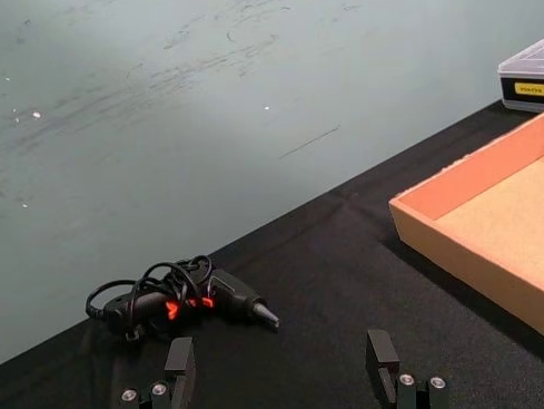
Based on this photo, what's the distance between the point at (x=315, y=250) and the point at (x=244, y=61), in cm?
roughly 39.2 cm
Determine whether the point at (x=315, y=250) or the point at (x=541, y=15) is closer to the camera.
the point at (x=315, y=250)
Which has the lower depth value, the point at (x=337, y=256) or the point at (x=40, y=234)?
the point at (x=337, y=256)
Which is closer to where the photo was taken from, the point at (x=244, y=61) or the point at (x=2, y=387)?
the point at (x=2, y=387)
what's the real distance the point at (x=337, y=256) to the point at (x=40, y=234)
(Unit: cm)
roughly 50.7 cm
